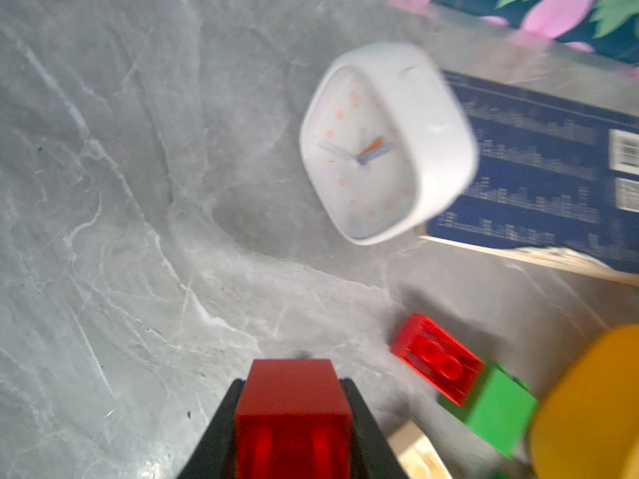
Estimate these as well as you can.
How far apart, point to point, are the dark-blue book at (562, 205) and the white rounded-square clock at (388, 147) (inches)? Approximately 6.6 inches.
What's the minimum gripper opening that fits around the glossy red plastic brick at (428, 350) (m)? That'd be about 0.031 meters.
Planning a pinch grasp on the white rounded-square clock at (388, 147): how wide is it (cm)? I'd say 9.9 centimeters.
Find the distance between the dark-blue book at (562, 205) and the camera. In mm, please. Somewhere near 200 millimeters.
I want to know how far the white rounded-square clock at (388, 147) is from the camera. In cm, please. It's about 13.4 centimeters away.
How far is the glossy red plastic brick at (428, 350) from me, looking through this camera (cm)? 17.6 centimeters, roughly.
